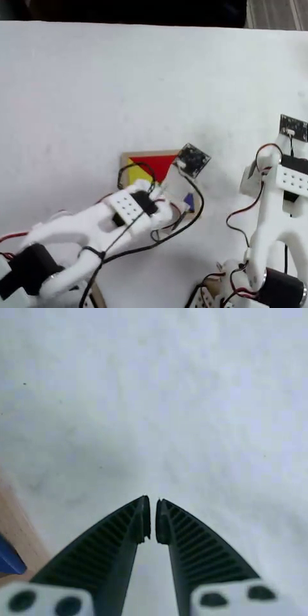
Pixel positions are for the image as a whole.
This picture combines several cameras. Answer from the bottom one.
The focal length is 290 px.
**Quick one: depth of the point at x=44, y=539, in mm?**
about 178 millimetres

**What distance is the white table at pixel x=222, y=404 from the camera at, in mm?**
about 152 millimetres

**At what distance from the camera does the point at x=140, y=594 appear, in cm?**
about 18.7 centimetres

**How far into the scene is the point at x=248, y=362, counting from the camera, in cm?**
about 14.5 centimetres

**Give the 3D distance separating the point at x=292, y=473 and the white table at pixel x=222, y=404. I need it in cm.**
about 5.6 centimetres

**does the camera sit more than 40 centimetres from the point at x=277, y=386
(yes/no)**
no

